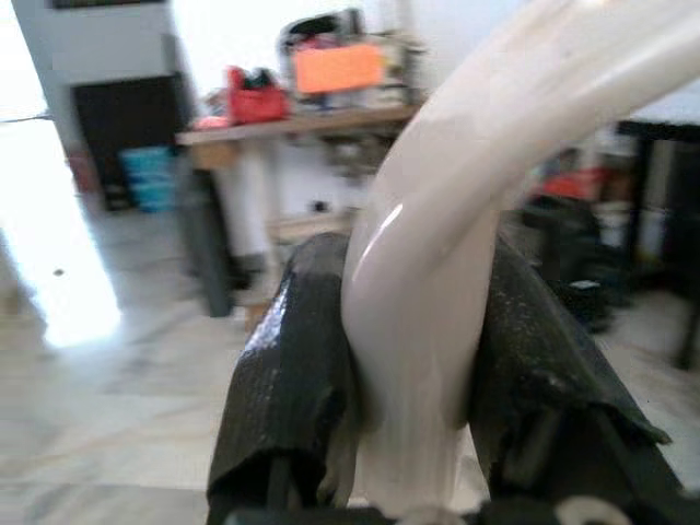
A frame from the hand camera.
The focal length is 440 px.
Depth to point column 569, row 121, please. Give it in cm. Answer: 6
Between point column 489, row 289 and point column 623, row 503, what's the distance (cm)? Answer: 4
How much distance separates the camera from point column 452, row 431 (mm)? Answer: 74
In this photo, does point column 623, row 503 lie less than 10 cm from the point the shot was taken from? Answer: yes
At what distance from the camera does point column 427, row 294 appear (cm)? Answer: 6
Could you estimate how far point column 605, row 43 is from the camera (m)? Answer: 0.06
